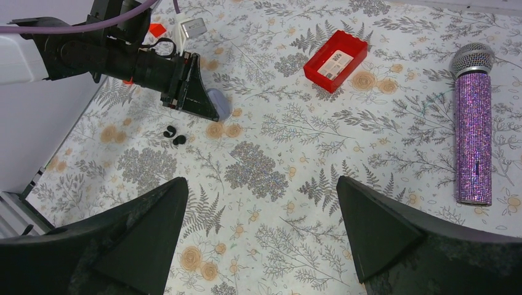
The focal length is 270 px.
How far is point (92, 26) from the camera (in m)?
0.34
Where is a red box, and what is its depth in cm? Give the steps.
Location: (341, 42)
Edge pixels: (315, 83), (356, 38)
Size in the image = √((356 - 315)² + (83 - 38)²) = 61 px
Real size ≈ 10.6 cm
Depth = focal length × real size / size in the image = 270 × 10.6 / 61 = 46.9 cm
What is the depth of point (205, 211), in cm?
47.1
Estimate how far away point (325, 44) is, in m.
0.48
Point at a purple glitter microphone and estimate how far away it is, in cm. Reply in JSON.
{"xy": [472, 62], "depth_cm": 37.5}
